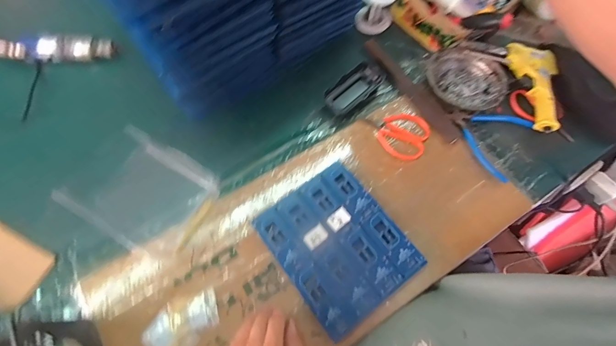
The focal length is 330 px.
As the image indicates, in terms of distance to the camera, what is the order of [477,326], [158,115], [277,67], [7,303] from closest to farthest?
[477,326]
[7,303]
[277,67]
[158,115]

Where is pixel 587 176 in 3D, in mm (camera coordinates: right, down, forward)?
(486, 7, 568)

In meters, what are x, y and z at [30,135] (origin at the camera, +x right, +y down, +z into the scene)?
(-0.468, -0.063, 0.552)

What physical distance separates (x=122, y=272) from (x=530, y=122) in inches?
26.13

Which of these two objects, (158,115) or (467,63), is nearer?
(467,63)

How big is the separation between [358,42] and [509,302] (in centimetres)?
45.5

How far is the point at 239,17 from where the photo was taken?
0.412 m

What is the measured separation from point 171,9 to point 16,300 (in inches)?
16.11

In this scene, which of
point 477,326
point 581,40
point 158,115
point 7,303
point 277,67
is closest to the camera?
point 581,40

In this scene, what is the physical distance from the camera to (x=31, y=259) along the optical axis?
0.447 meters

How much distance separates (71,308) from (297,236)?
0.307 m

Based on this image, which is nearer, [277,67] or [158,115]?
[277,67]

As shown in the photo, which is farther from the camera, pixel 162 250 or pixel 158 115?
pixel 158 115

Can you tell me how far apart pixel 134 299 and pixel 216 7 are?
384mm

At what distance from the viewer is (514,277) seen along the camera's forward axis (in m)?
0.345

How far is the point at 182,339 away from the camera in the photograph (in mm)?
411

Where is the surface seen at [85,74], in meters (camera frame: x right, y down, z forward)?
(-0.398, -0.176, 0.584)

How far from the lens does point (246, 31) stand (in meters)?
0.438

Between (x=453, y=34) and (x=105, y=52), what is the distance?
1.946 ft

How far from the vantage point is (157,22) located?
0.337 metres

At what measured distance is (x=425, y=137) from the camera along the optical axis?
1.715ft

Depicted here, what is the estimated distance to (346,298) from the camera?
42.3cm

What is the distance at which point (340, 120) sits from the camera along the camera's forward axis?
544mm
